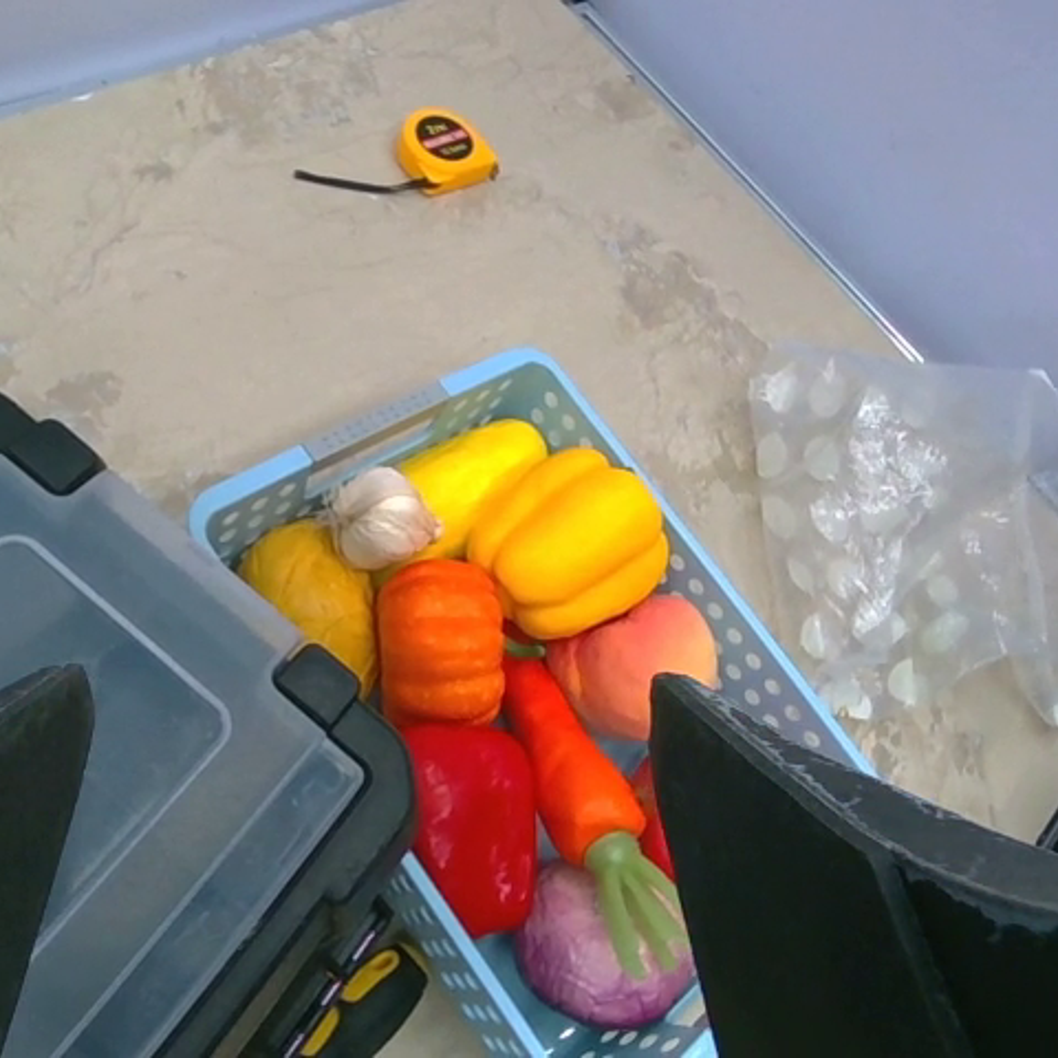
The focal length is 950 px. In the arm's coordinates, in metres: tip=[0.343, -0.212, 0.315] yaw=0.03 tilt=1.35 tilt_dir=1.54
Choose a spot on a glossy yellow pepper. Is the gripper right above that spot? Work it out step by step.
Glossy yellow pepper: at (567, 541)
Spot straight below the gripper: (275, 819)
Gap right in the picture ≈ 0.136 m
Gap up in the picture ≈ 0.152 m
Picture right, in the arm's axes = (cos(yaw), sin(yaw)) = (cos(0.03), sin(0.03)) = (1.000, 0.030)
Picture up, in the arm's axes = (-sin(yaw), cos(yaw)) = (-0.030, 1.000)
Move = gap right * picture right + gap up * picture up = 0.136 * (1.000, 0.030) + 0.152 * (-0.030, 1.000) = (0.131, 0.156) m
Target = tip + move = (0.343, -0.212) + (0.131, 0.156) = (0.474, -0.056) m
Distance to move = sqrt(0.131^2 + 0.156^2) = 0.204 m
Lined up (within 0.02 m)? 0.204 >= 0.02, so no
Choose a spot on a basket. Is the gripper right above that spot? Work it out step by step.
Basket: at (514, 386)
Spot straight below the gripper: (275, 819)
Gap right in the picture ≈ 0.126 m
Gap up in the picture ≈ 0.253 m
Picture right, in the arm's axes = (cos(yaw), sin(yaw)) = (cos(0.03), sin(0.03)) = (1.000, 0.030)
Picture up, in the arm's axes = (-sin(yaw), cos(yaw)) = (-0.030, 1.000)
Move = gap right * picture right + gap up * picture up = 0.126 * (1.000, 0.030) + 0.253 * (-0.030, 1.000) = (0.118, 0.257) m
Target = tip + move = (0.343, -0.212) + (0.118, 0.257) = (0.461, 0.045) m
Distance to move = sqrt(0.118^2 + 0.257^2) = 0.283 m
Lined up (within 0.02 m)? 0.283 >= 0.02, so no
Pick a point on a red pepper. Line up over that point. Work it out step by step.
Red pepper: at (474, 838)
Spot straight below the gripper: (275, 819)
Gap right in the picture ≈ 0.101 m
Gap up in the picture ≈ 0.028 m
Picture right, in the arm's axes = (cos(yaw), sin(yaw)) = (cos(0.03), sin(0.03)) = (1.000, 0.030)
Picture up, in the arm's axes = (-sin(yaw), cos(yaw)) = (-0.030, 1.000)
Move = gap right * picture right + gap up * picture up = 0.101 * (1.000, 0.030) + 0.028 * (-0.030, 1.000) = (0.100, 0.031) m
Target = tip + move = (0.343, -0.212) + (0.100, 0.031) = (0.443, -0.181) m
Distance to move = sqrt(0.100^2 + 0.031^2) = 0.105 m
Lined up to begin with (within 0.02 m)? 0.105 >= 0.02, so no
